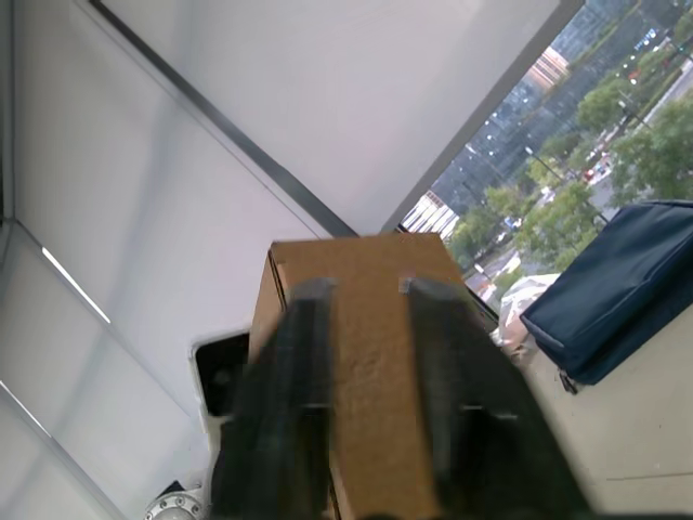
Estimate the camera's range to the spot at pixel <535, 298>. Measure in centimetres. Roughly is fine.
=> around 64cm
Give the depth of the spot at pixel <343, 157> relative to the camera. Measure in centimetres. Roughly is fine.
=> around 113cm
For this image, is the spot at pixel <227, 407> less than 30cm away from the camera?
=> yep
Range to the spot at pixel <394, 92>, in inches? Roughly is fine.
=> around 40in
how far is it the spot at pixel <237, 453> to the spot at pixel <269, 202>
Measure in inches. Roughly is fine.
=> around 49in
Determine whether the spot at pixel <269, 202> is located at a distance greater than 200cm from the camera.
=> nope
